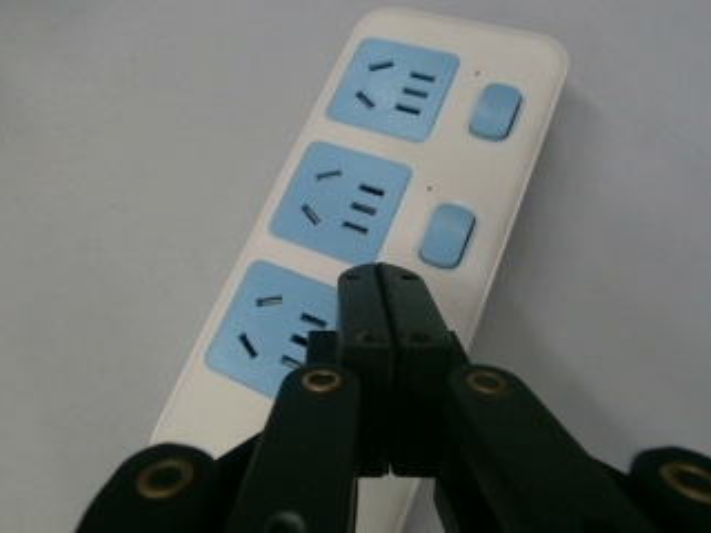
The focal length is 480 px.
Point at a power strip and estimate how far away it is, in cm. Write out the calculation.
Location: (378, 200)
Endpoints: (268, 198), (481, 305)
Size in pixels = √((481 − 268)² + (305 − 198)²) = 238 px
True size ≈ 6.9 cm
Distance from the camera = focal length × true size / size in pixels = 480 × 6.9 / 238 = 13.9 cm
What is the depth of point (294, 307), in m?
0.135
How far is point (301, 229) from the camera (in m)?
0.142
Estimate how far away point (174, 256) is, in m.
0.183
